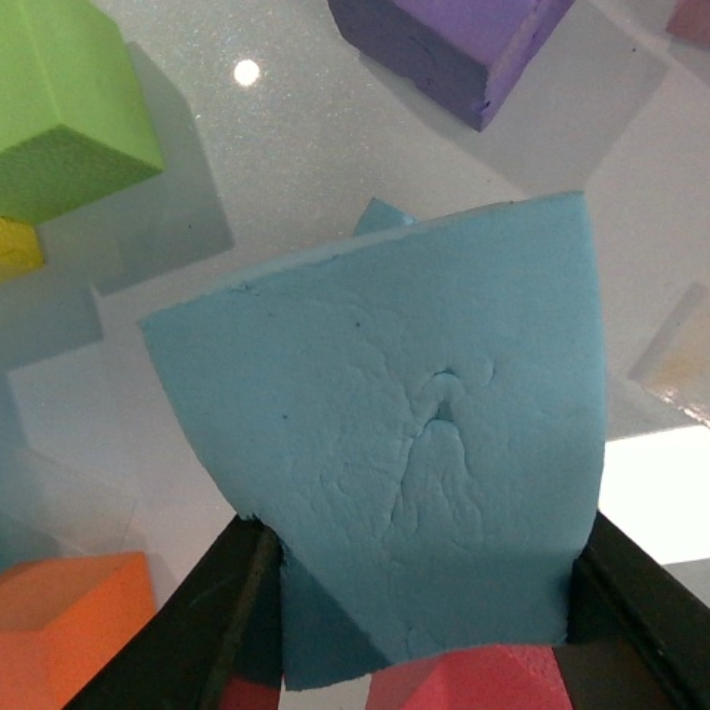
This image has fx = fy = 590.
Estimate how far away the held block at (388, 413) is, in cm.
8.4
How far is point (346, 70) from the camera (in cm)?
21.6
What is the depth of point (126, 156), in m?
0.199
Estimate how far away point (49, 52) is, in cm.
16.8
